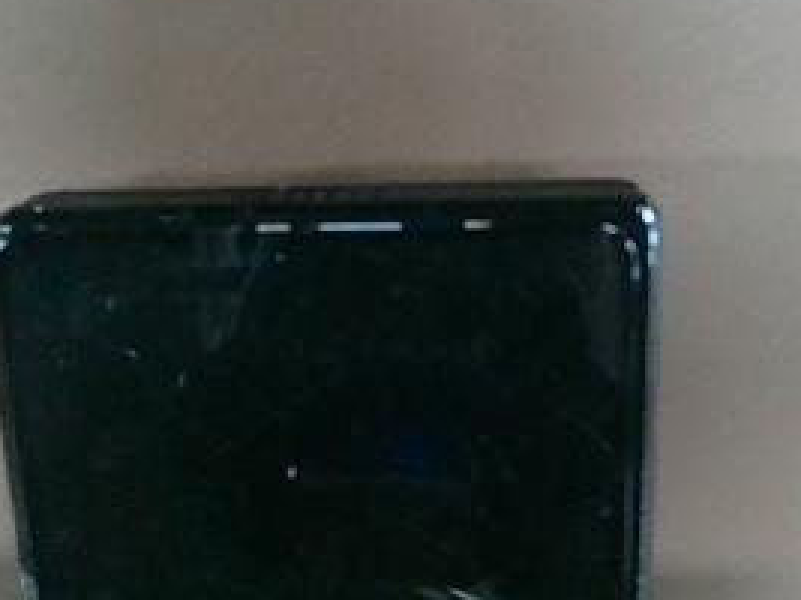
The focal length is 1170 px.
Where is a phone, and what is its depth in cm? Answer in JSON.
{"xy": [325, 427], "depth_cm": 12.2}
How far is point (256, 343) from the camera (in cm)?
11.9
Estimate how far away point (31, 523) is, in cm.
12.6
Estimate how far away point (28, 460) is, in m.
0.125
